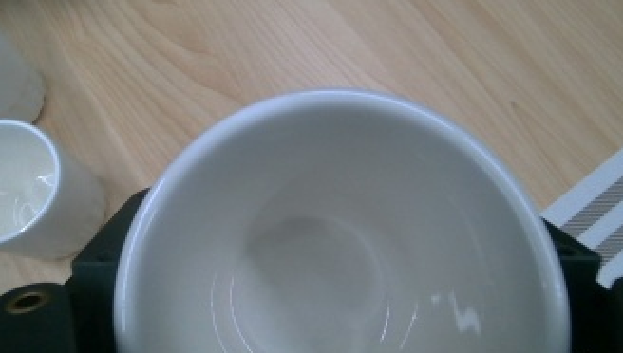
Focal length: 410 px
Which is farther away in this picture, the surface at (597, 319) or the surface at (4, 80)?

The surface at (4, 80) is the more distant one.

If I'm looking through this camera, how far away is the surface at (130, 253)? Roughly is fine.

Its depth is about 7 cm.

The surface at (90, 90) and the surface at (318, 285): which of them is farther from the lens?

The surface at (90, 90).

